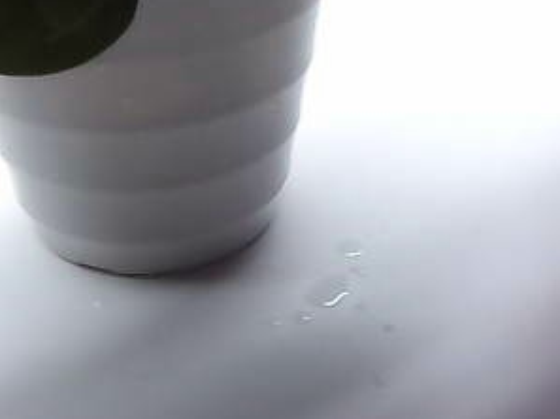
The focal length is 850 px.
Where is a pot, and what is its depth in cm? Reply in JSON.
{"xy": [163, 140], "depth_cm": 30.1}
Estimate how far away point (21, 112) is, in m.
0.300
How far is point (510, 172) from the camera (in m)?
0.393
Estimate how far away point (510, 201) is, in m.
0.374
